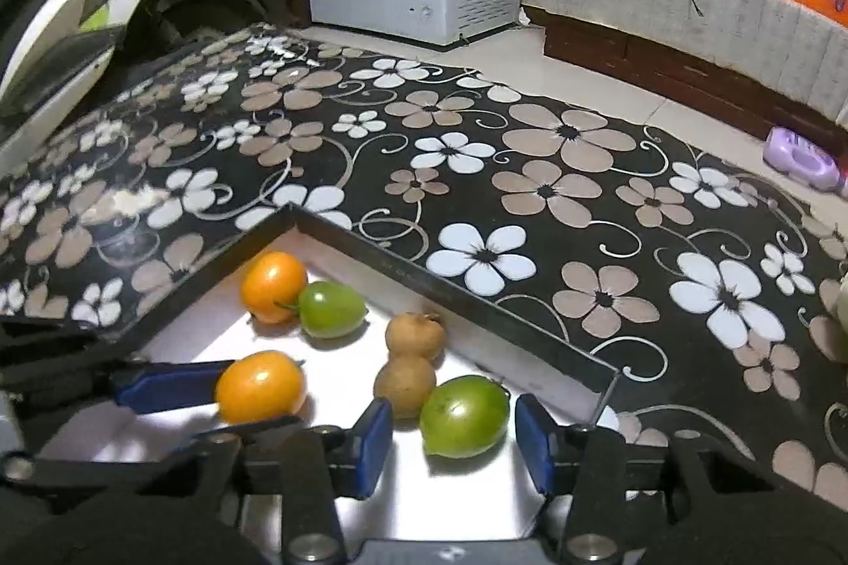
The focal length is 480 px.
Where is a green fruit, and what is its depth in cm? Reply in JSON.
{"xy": [463, 416], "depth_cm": 16.6}
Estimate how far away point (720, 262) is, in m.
0.261
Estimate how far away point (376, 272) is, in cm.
21.4
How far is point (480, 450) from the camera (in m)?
0.169
